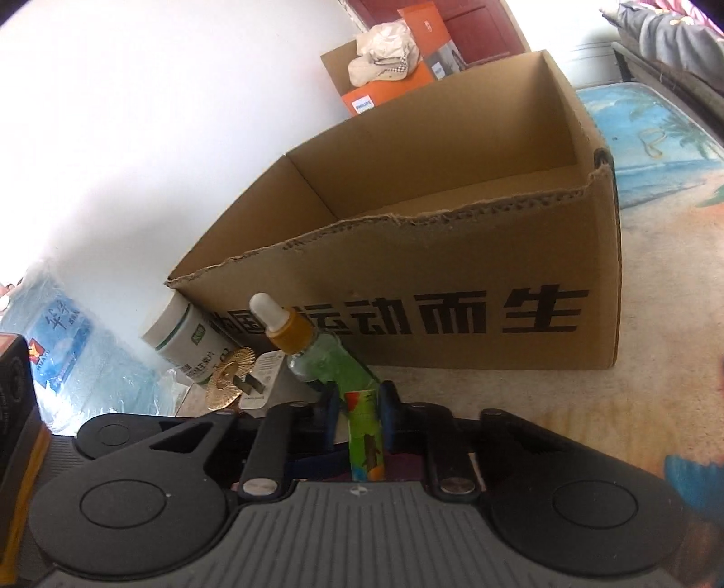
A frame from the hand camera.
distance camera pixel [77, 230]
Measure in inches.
23.1
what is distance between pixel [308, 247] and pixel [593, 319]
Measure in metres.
0.114
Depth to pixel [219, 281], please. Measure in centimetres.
19.4
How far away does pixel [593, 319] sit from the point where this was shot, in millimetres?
103
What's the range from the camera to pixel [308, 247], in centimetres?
13.2
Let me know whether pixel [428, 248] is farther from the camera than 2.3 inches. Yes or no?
Yes
